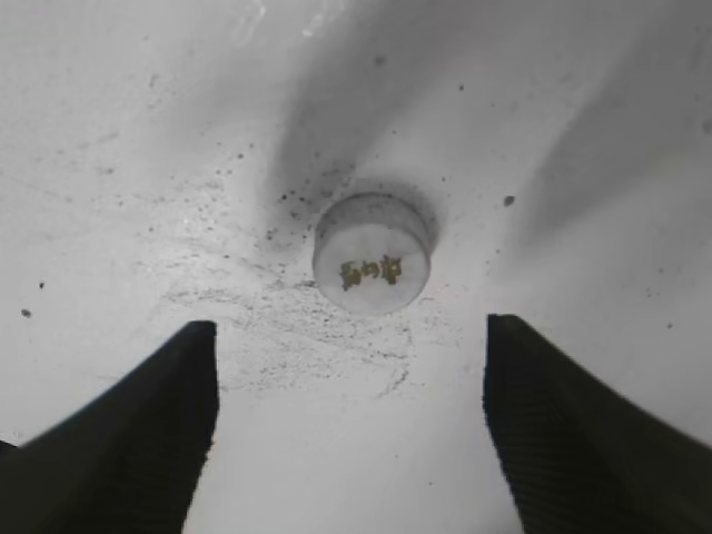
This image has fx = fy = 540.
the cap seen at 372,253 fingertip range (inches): 1
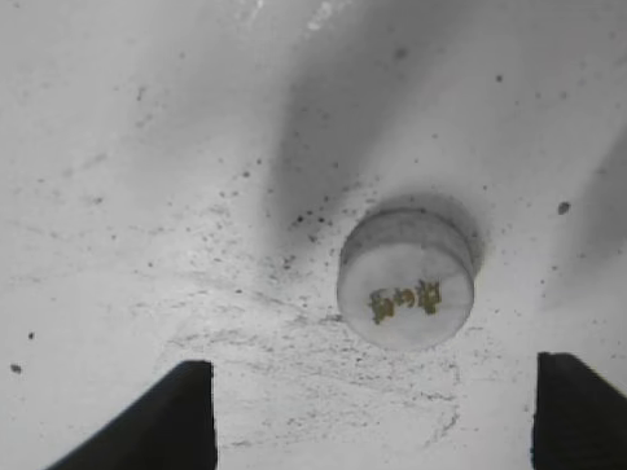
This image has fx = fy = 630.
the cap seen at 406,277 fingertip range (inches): 1
